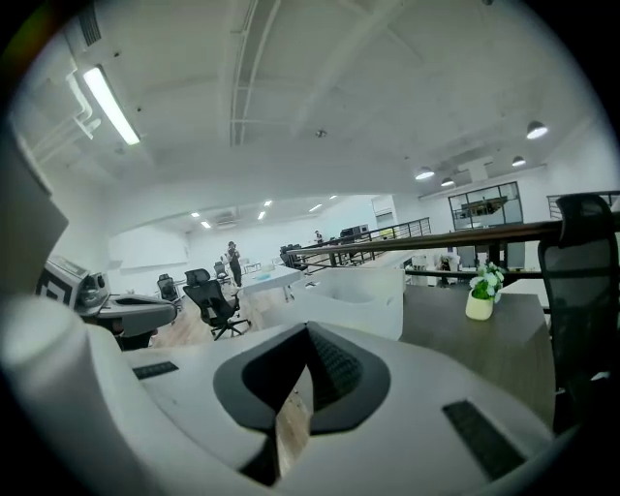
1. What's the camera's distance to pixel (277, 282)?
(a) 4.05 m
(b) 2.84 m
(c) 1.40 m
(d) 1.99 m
(d) 1.99 m
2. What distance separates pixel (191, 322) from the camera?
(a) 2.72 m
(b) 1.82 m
(a) 2.72 m
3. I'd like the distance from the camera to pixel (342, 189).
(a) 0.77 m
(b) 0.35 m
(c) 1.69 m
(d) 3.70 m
(d) 3.70 m
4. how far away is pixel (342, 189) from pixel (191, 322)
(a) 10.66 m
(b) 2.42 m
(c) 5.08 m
(c) 5.08 m
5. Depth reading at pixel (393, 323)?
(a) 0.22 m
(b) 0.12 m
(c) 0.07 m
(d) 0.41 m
(d) 0.41 m
